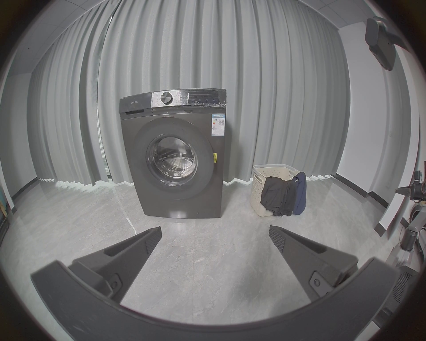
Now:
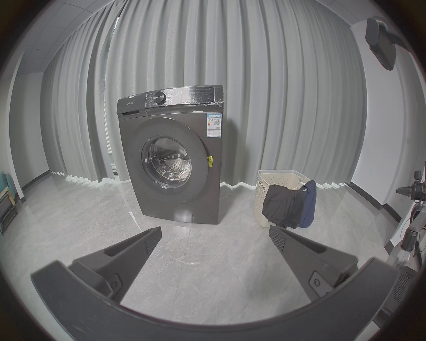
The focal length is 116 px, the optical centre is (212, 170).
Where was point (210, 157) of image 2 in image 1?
[215, 154]
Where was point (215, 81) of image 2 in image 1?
[211, 82]
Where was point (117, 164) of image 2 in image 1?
[111, 167]
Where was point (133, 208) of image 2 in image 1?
[132, 210]
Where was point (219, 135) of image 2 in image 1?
[223, 134]
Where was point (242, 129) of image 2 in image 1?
[236, 128]
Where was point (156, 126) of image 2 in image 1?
[163, 125]
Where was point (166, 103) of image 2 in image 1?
[172, 103]
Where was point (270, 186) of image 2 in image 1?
[267, 178]
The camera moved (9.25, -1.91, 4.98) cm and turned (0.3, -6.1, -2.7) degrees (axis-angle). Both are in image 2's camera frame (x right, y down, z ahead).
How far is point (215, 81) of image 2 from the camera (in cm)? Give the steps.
Same point in image 1: (211, 82)
Lens distortion: too large to triangulate
Depth ≈ 83.5 cm
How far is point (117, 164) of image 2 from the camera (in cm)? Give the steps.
Same point in image 1: (111, 167)
Lens distortion: too large to triangulate
Depth ≈ 116.3 cm
